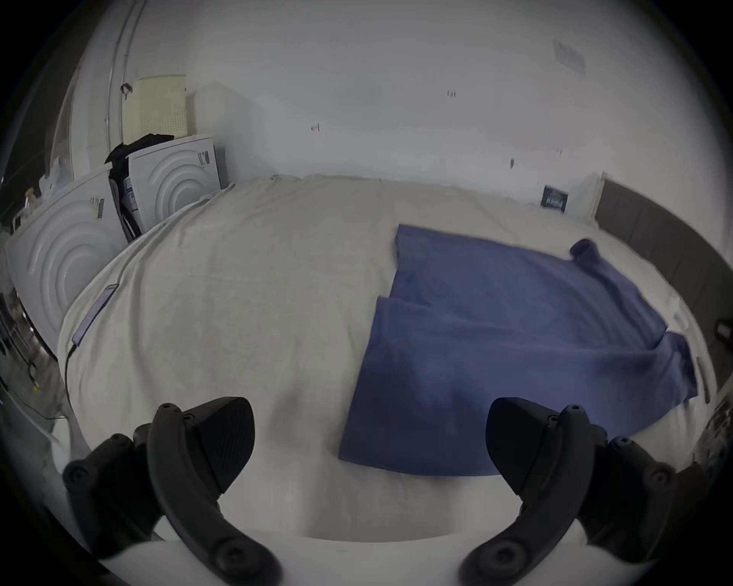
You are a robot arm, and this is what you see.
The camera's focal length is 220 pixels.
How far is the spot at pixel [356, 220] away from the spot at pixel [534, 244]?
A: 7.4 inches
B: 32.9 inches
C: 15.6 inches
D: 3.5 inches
C
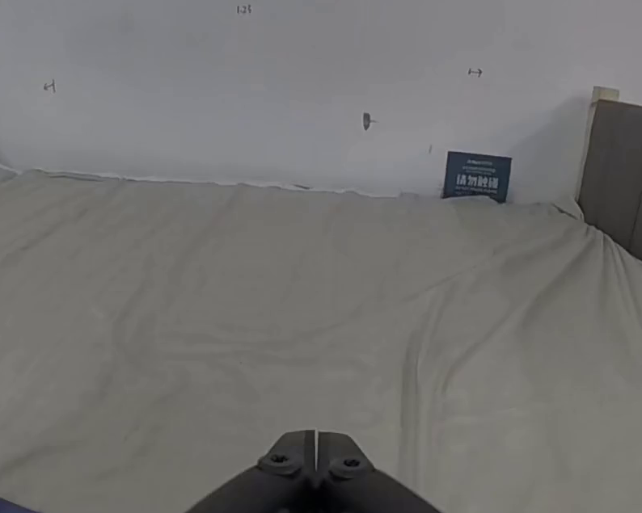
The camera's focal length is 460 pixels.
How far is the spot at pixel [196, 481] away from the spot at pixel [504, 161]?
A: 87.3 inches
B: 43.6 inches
B
